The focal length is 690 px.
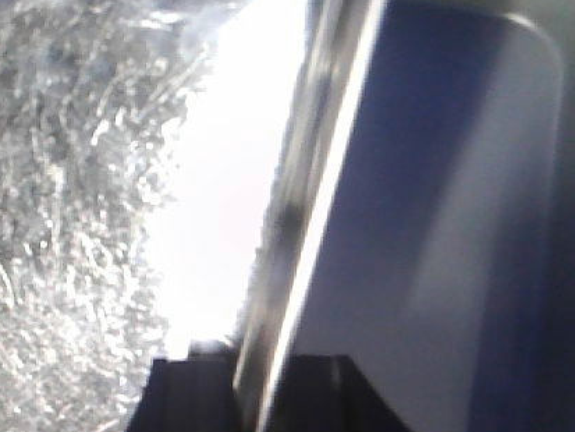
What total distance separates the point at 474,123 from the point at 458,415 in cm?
8.8

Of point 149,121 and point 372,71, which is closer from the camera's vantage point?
point 149,121

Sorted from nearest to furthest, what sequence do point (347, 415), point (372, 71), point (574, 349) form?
point (347, 415), point (574, 349), point (372, 71)

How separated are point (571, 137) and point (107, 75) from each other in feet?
0.45

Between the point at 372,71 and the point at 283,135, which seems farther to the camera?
the point at 372,71

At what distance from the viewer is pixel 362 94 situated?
0.745 ft

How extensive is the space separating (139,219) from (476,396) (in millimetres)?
100

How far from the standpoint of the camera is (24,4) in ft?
0.51

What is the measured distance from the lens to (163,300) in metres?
0.14

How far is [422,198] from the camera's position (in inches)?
8.20

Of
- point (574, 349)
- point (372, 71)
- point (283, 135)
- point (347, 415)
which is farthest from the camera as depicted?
point (372, 71)

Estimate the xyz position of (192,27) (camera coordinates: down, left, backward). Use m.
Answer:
(-0.040, 0.020, -0.146)

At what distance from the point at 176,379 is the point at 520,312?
0.396ft

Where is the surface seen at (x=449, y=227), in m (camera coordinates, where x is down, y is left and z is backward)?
(0.003, -0.047, -0.203)

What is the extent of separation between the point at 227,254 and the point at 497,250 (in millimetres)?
98

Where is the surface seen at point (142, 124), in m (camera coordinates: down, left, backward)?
(-0.020, 0.032, -0.149)

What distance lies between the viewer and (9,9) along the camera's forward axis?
155 millimetres

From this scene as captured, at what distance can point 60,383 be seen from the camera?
0.15 m

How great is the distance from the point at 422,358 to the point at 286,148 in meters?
0.09

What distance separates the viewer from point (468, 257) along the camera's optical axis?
0.653 ft

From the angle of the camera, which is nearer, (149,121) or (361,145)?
(149,121)

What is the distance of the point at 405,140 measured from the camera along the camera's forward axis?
0.713ft

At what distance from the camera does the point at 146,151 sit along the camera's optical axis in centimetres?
14.8
